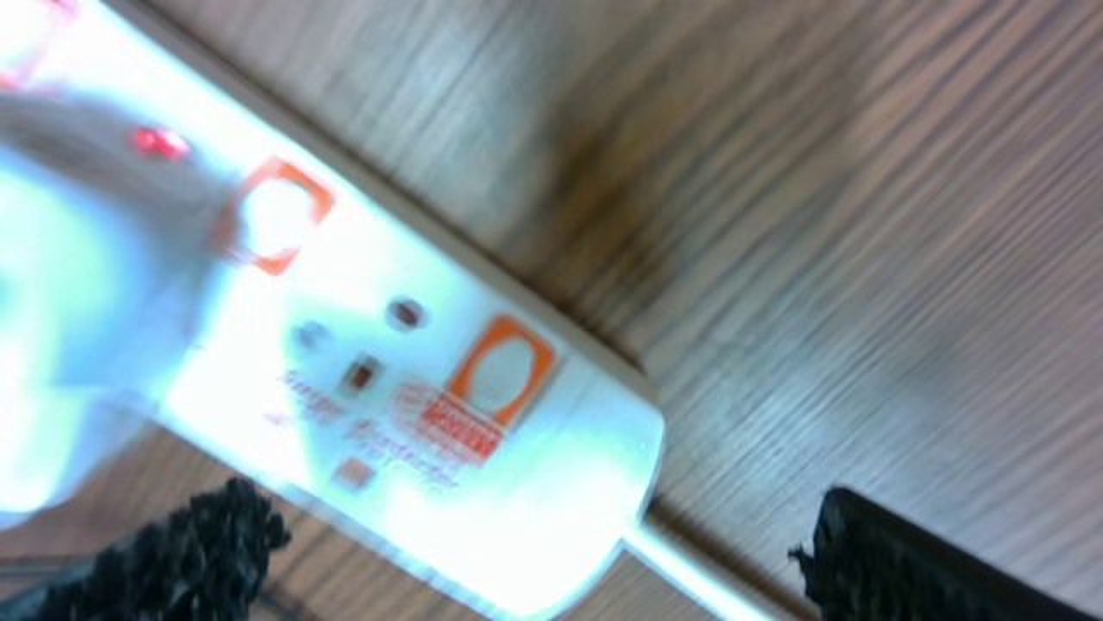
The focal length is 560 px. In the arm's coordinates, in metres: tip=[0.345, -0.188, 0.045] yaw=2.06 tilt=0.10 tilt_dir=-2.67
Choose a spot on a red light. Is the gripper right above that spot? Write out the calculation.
Red light: pixel (159, 144)
Where the gripper would land: (546, 431)
Offset right in the picture ~ -0.072 m
Offset up in the picture ~ 0.058 m
Picture right, in the arm's axes = (cos(yaw), sin(yaw)) = (cos(2.06), sin(2.06)) = (-0.470, 0.883)
Picture up, in the arm's axes = (-sin(yaw), cos(yaw)) = (-0.883, -0.470)
Move = offset right * picture right + offset up * picture up = -0.072 * (-0.470, 0.883) + 0.058 * (-0.883, -0.470) = (-0.017, -0.091) m
New position = tip + move = (0.345, -0.188) + (-0.017, -0.091) = (0.328, -0.279) m
Distance to move = sqrt((-0.017)**2 + (-0.091)**2) = 0.093 m
Lined up (within 0.02 m)? 0.093 >= 0.02, so no
